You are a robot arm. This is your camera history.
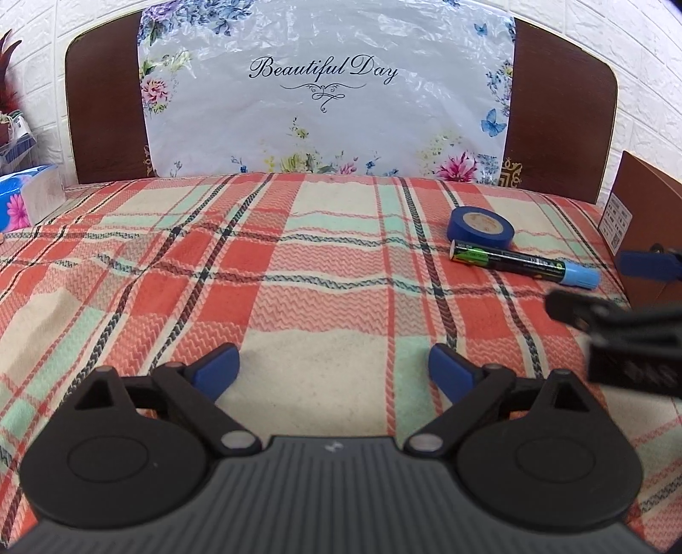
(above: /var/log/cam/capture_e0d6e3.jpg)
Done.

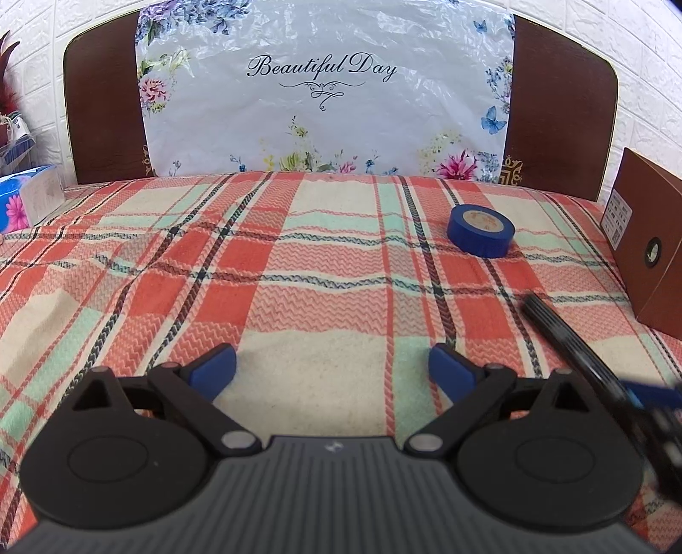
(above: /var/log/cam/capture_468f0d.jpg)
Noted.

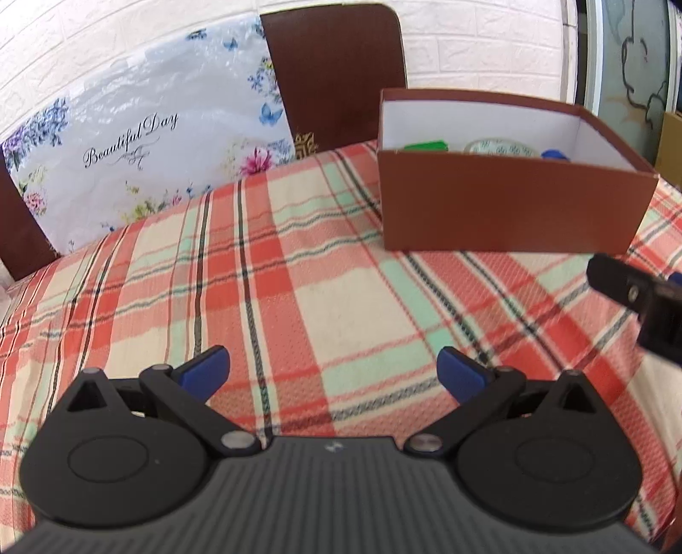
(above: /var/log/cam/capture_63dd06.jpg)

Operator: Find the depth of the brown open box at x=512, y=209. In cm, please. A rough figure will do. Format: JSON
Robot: {"estimate_cm": 22}
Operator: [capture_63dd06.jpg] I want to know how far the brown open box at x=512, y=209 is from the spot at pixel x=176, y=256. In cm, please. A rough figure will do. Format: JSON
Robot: {"estimate_cm": 34}
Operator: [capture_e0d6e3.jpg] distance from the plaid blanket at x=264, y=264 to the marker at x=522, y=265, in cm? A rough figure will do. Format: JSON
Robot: {"estimate_cm": 18}
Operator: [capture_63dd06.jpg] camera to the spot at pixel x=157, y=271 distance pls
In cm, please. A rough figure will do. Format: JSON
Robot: {"estimate_cm": 31}
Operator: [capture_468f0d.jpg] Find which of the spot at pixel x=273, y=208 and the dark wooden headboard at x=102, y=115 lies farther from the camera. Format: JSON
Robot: {"estimate": "dark wooden headboard at x=102, y=115"}
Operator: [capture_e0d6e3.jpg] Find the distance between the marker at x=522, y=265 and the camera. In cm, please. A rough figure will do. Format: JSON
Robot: {"estimate_cm": 20}
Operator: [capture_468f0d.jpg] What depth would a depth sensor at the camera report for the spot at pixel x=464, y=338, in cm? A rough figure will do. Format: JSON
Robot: {"estimate_cm": 15}
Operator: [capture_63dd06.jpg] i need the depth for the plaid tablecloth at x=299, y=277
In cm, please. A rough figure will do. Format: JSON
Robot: {"estimate_cm": 28}
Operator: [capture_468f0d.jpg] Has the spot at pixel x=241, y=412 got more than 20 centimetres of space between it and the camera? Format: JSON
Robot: {"estimate": false}
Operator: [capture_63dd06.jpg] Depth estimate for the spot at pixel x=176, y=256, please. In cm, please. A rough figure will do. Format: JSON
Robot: {"estimate_cm": 33}
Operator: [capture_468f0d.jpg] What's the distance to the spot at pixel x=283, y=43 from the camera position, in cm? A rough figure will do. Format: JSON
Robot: {"estimate_cm": 28}
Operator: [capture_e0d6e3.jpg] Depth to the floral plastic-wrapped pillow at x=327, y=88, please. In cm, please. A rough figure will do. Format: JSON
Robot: {"estimate_cm": 31}
